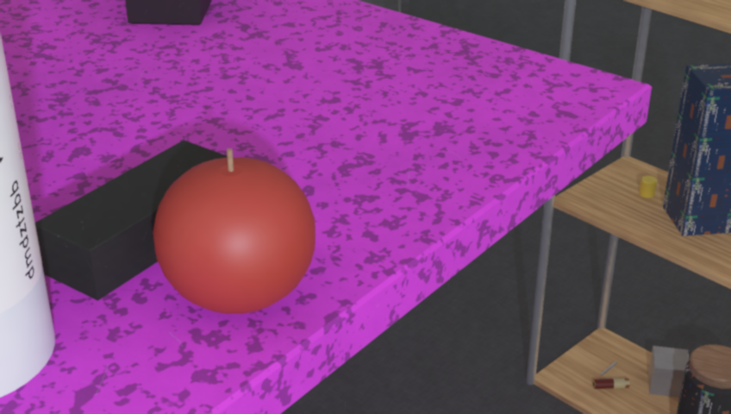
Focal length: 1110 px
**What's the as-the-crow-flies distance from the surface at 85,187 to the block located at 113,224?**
around 0.096 metres

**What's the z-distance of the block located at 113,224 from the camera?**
around 0.524 metres

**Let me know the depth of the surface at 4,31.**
around 0.801 metres

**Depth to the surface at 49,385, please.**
around 0.469 metres

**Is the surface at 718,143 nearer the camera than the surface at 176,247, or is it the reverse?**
the surface at 176,247

